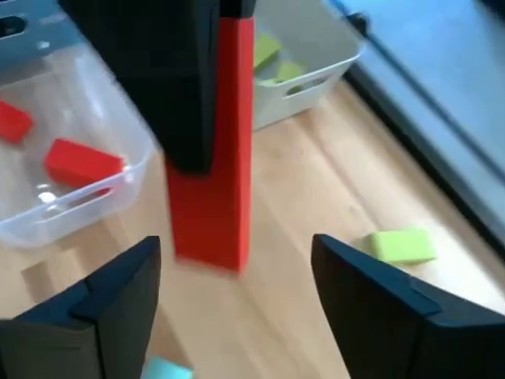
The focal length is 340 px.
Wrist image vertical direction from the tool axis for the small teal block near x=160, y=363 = down
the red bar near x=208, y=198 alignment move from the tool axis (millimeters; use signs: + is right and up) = [-10, 3]
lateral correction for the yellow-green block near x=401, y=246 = right
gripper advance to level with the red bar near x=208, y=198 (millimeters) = 36
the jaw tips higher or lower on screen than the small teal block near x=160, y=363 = higher
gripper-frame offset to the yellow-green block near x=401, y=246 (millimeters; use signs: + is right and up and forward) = [173, -107, 188]
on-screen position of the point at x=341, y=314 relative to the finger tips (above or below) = below
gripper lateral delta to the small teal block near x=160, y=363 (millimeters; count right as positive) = -46
